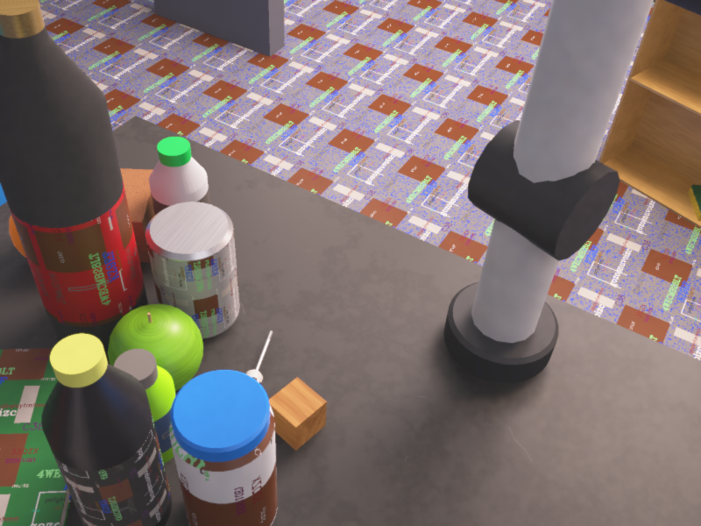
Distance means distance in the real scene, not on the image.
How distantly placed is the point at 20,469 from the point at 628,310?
1.397m

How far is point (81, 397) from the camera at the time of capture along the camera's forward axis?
44.6 centimetres

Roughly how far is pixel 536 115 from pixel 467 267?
284 millimetres

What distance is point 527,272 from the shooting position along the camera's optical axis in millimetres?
603

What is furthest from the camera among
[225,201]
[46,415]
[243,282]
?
[225,201]

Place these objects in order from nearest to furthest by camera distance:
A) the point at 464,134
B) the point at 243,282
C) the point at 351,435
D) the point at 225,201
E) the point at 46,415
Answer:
the point at 46,415 < the point at 351,435 < the point at 243,282 < the point at 225,201 < the point at 464,134

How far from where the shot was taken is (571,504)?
59.6 centimetres

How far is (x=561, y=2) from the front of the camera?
468mm

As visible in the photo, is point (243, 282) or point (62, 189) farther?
point (243, 282)

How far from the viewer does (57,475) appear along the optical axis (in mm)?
573

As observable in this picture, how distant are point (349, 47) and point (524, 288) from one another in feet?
6.400

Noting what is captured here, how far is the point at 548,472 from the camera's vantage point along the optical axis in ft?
2.019

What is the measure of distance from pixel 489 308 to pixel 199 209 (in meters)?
0.266

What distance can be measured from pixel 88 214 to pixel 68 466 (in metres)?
0.192

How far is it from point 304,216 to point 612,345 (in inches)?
13.53

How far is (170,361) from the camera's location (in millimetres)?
606

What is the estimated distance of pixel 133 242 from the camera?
64.0 cm

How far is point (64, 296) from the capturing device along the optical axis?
62.0cm

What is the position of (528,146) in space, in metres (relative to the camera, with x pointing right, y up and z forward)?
(0.127, 0.083, 0.533)

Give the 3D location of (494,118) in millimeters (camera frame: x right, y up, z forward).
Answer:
(418, 418, 2178)

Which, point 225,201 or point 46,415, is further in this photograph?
point 225,201

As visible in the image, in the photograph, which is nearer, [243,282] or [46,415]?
[46,415]

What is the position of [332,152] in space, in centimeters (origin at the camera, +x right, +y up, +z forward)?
(-4.8, 29.9, 202.4)
